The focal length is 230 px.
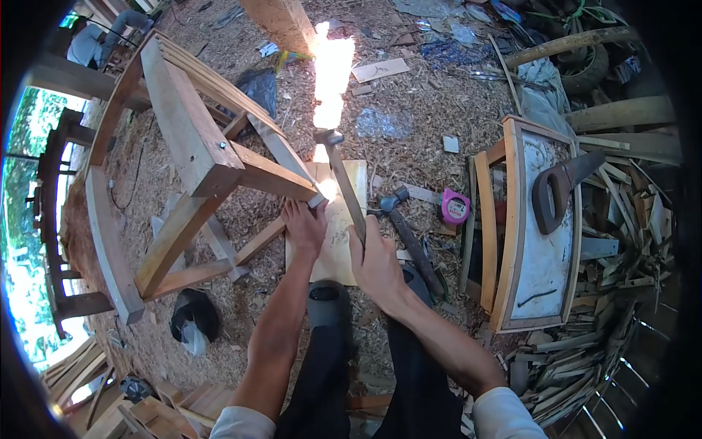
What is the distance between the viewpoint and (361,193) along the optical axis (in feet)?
1.64

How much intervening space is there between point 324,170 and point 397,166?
0.18 metres

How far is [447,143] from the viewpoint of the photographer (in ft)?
1.74

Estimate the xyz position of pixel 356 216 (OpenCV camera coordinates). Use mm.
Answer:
(14, -4, 287)

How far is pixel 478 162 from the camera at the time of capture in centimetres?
46.7

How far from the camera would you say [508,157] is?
31.6 cm

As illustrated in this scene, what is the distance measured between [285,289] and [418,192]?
0.38m

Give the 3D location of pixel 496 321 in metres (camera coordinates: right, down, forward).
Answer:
(0.256, 0.173, 0.291)

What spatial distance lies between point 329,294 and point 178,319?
1.657ft

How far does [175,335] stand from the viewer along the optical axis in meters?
0.50

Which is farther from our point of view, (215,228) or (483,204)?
(215,228)

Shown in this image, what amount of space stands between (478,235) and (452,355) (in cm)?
35.5

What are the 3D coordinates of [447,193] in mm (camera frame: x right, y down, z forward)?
(241, -63, 493)

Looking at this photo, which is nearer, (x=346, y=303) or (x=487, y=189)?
(x=487, y=189)

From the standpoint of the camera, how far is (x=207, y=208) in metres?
0.21

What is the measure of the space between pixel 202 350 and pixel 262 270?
14.44 inches

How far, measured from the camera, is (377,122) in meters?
0.55

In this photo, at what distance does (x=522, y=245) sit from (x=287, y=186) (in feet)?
1.29

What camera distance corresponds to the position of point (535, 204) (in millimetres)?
292

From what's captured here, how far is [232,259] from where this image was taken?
527mm
